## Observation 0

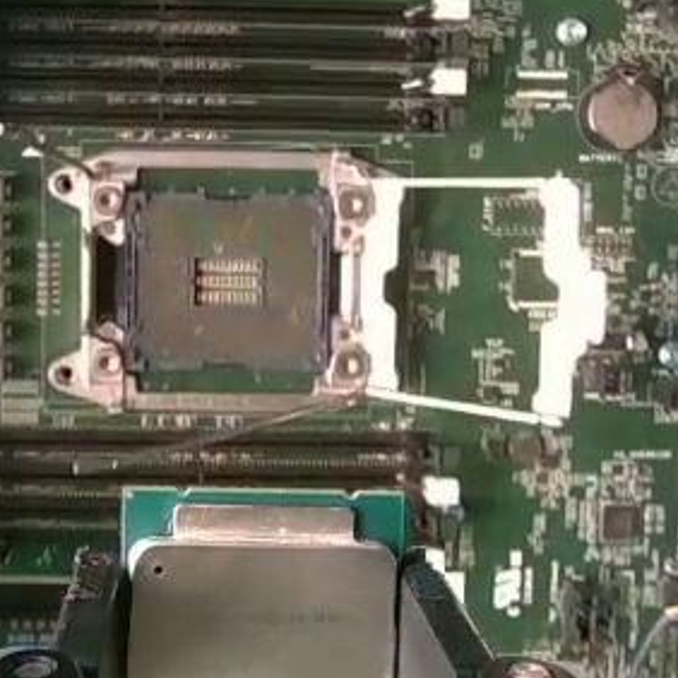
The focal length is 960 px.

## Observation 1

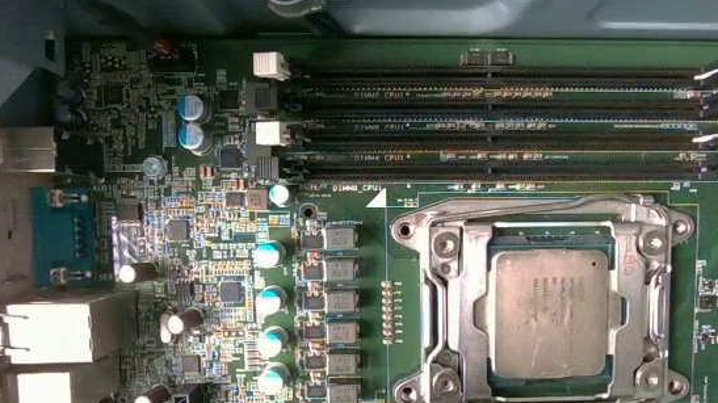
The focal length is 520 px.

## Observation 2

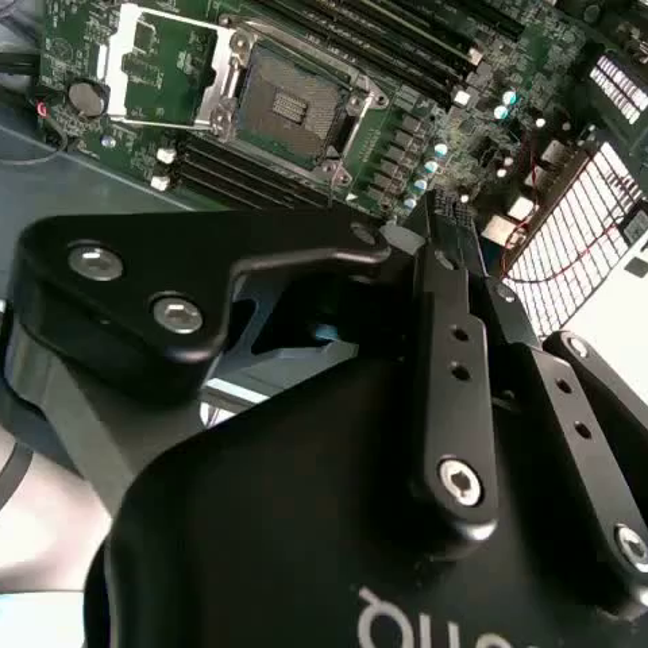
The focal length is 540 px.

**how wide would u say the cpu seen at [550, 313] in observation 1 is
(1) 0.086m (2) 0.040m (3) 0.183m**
(2)

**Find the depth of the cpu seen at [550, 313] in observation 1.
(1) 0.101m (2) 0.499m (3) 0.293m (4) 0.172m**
(4)

